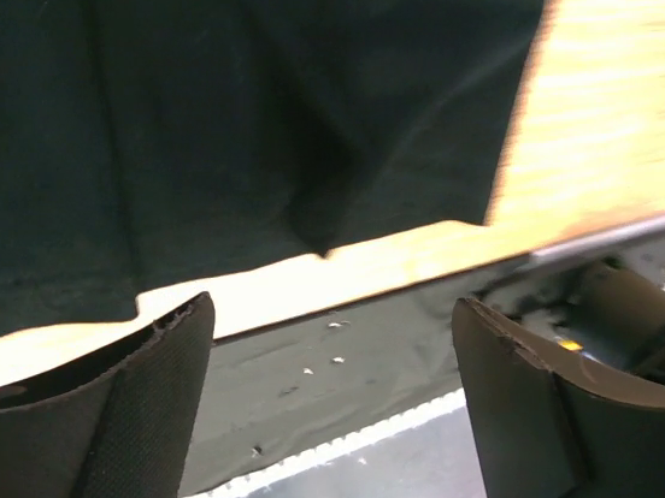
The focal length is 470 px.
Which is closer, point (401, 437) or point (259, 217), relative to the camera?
point (259, 217)

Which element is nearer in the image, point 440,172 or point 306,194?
point 306,194

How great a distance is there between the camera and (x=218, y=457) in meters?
0.259

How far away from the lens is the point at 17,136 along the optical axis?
0.143 metres

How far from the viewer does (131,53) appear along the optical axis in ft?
0.469

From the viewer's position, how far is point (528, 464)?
9.5 cm

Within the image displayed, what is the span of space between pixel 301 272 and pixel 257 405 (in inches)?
3.26

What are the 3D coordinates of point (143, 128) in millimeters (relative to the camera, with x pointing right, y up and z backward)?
(-61, 39, -154)

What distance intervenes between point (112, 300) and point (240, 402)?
9.5 centimetres

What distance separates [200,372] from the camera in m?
0.143

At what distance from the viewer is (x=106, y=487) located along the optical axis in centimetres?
8.5

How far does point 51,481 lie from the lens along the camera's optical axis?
6.9 cm

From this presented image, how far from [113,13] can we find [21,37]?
0.99 inches

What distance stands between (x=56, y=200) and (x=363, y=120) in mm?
110

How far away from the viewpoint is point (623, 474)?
0.210 feet

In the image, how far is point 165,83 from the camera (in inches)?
5.92

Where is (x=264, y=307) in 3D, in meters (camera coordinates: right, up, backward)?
(-0.031, -0.027, -0.221)

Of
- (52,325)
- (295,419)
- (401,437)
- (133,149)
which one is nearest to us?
(133,149)

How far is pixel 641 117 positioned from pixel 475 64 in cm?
13.8

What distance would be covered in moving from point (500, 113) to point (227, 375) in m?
0.176

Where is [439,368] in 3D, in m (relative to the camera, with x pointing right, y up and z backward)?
(0.069, -0.078, -0.304)

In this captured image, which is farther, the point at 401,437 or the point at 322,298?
the point at 401,437

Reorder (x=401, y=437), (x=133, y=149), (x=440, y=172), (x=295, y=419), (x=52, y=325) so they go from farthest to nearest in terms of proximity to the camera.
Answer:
(x=401, y=437), (x=295, y=419), (x=440, y=172), (x=52, y=325), (x=133, y=149)
